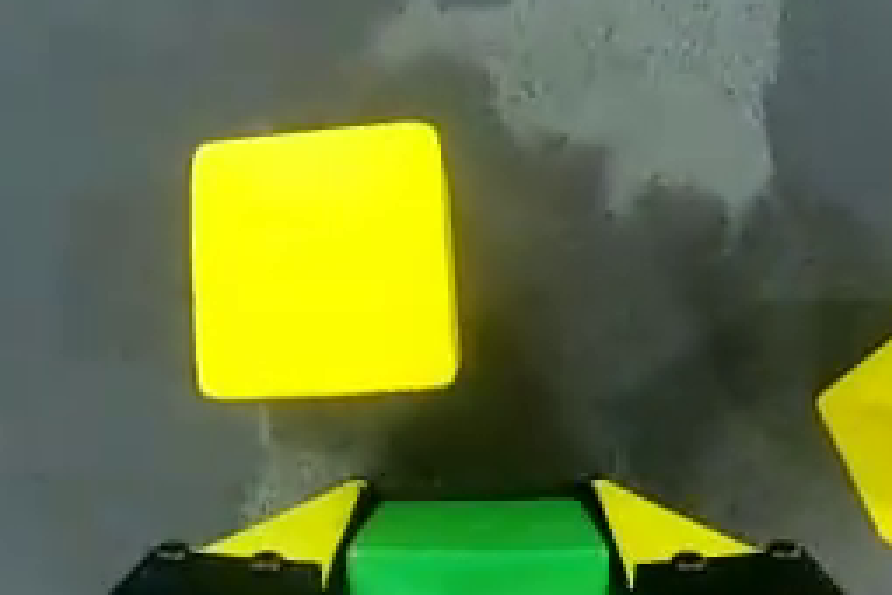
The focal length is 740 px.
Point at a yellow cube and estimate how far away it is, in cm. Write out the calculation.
Position in the image: (323, 229)
Endpoints: (314, 132), (330, 394)
Size in pixels = sqrt((330 - 314)^2 + (394 - 132)^2) = 262 px
Real size: about 2.9 cm
Depth = focal length * real size / size in pixels = 740 * 2.9 / 262 = 8.2 cm
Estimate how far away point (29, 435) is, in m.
0.10
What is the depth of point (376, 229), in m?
0.08
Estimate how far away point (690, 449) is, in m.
0.10
